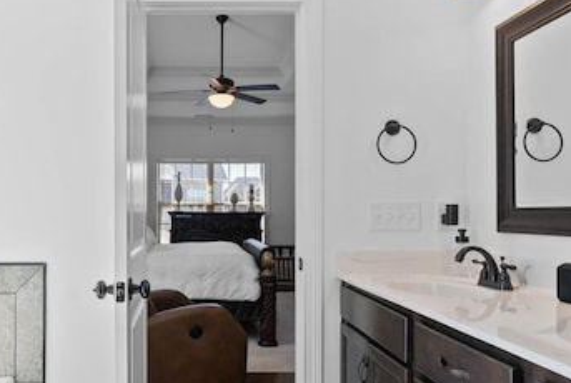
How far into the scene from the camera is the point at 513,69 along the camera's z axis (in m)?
2.24

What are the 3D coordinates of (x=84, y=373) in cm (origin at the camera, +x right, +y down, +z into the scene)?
(-86, 78, 214)

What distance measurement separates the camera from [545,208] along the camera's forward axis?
6.73 ft

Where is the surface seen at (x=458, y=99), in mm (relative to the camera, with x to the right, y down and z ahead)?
(727, -396, 2505)

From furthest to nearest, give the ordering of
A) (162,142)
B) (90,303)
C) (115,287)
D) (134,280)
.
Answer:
(162,142)
(90,303)
(134,280)
(115,287)

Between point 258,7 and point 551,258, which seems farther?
point 258,7

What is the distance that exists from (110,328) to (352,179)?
4.03ft

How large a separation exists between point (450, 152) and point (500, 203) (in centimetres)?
33

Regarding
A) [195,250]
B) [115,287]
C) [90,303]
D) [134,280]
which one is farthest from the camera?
[195,250]

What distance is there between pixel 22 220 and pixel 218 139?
5629mm

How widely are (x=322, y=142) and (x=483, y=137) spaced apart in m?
0.66

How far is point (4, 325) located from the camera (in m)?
2.08

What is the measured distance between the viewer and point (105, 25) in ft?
7.23

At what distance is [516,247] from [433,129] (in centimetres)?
61

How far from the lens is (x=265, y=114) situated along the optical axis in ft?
24.9

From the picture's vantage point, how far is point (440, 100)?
2.49 m

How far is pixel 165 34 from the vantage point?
4883 mm

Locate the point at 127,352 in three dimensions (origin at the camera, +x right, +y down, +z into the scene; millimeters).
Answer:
(-475, 483, 1525)

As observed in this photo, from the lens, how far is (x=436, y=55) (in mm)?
2492

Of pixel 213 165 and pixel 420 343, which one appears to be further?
pixel 213 165

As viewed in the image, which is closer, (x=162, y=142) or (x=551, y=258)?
(x=551, y=258)

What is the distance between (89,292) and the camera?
7.07ft

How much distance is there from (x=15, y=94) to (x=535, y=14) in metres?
2.02
